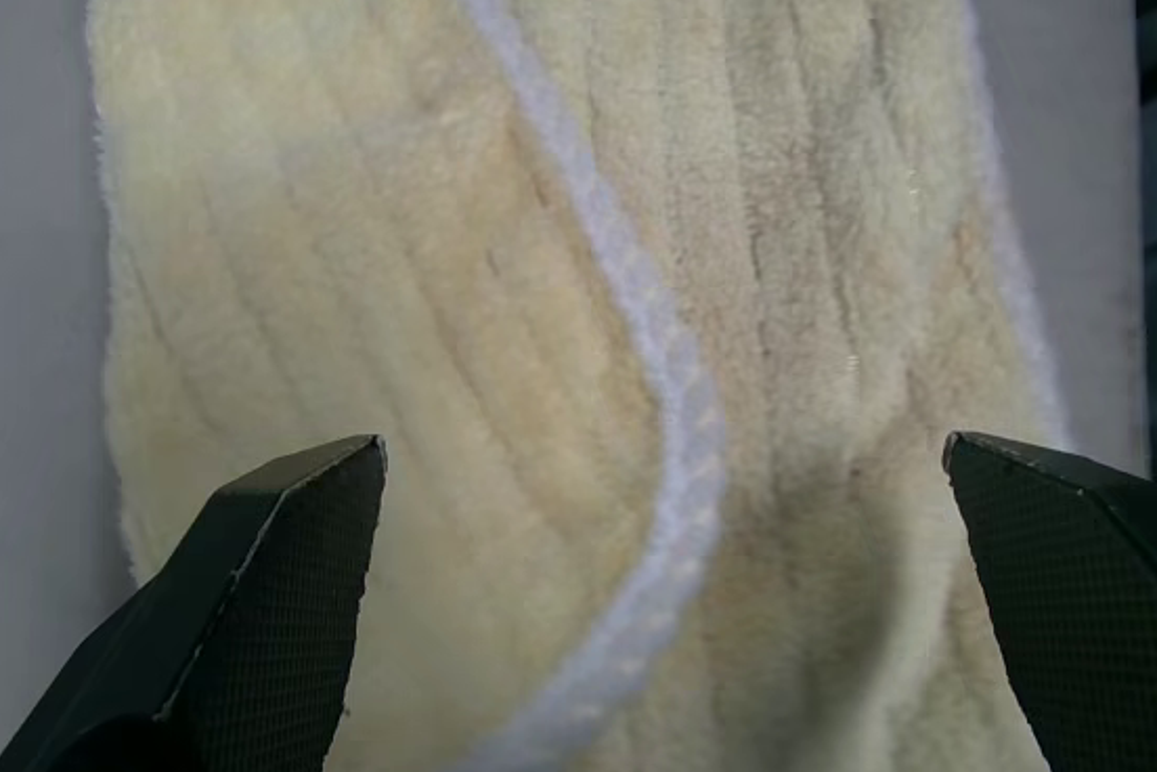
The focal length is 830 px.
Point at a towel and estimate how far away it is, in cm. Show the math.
Location: (393, 103)
Endpoints: (105, 388), (1051, 388)
Apparent size = 1051 - 105 = 946 px
Physical size ≈ 14.7 cm
Distance = focal length × physical size / apparent size = 830 × 14.7 / 946 = 12.9 cm
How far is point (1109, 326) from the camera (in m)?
0.124
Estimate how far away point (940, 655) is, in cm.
11.0
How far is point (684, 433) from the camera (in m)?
0.120
